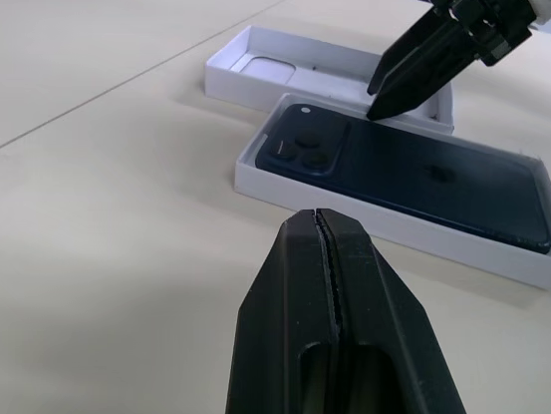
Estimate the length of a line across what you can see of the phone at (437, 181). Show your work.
True size ≈ 15.7 cm
Opposite edges: (269, 135), (542, 210)
Size in the image = √((542 - 269)² + (210 - 135)²) = 283 px
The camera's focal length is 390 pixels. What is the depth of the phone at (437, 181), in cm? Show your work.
Depth = focal length · true size / size in the image = 390 · 15.7 / 283 = 21.6 cm
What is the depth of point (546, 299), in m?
0.20
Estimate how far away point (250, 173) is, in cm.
21.2
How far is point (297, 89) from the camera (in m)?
0.28
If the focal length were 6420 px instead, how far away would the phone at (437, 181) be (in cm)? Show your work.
Depth = focal length · true size / size in the image = 6420 · 15.7 / 283 = 356.2 cm
